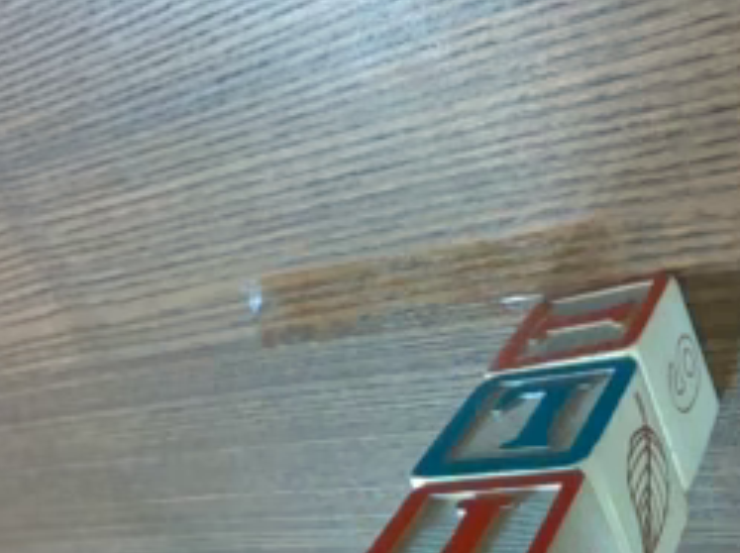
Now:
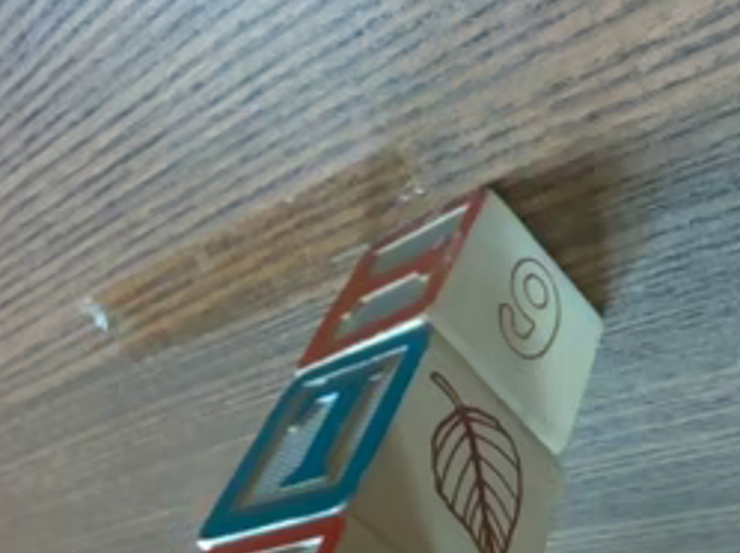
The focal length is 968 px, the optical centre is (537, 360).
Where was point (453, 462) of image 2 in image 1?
[637, 465]
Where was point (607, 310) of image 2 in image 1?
[724, 397]
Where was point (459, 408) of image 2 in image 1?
[645, 427]
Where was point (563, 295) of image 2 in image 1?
[701, 373]
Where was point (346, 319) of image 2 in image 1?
[533, 344]
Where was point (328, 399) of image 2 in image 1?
[533, 396]
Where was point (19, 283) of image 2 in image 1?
[193, 251]
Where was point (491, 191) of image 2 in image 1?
[672, 276]
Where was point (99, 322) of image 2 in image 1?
[252, 303]
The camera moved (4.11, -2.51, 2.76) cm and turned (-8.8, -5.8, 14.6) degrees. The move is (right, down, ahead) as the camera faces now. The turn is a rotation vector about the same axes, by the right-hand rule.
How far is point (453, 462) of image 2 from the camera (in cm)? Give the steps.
Same point in image 1: (637, 465)
Lens distortion: small
With the camera's turn undone = (637, 465) rotated by (8.8, 5.8, -14.6) degrees = (741, 276)
Parallax in x = 741 − 453 = 288 px
Pixels from centre = 741 − 537 = 204 px
Depth = (focal length × move right − pixels from centre × move ahead) ÷ parallax = (968 × 4.11 − 204 × 2.76) ÷ 288 = (3978.48 − 563.04) ÷ 288 = 3415.44 ÷ 288 = 11.9 cm
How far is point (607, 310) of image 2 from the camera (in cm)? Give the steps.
Same point in image 1: (724, 397)
Lens distortion: small
With the camera's turn undone = (724, 397) rotated by (8.8, 5.8, -14.6) degrees = (814, 185)
Parallax in x = 814 − 607 = 207 px
Pixels from centre = 814 − 537 = 277 px
Depth = (focal length × move right − pixels from centre × move ahead) ÷ parallax = (968 × 4.11 − 277 × 2.76) ÷ 207 = (3978.48 − 764.52) ÷ 207 = 3213.96 ÷ 207 = 15.5 cm
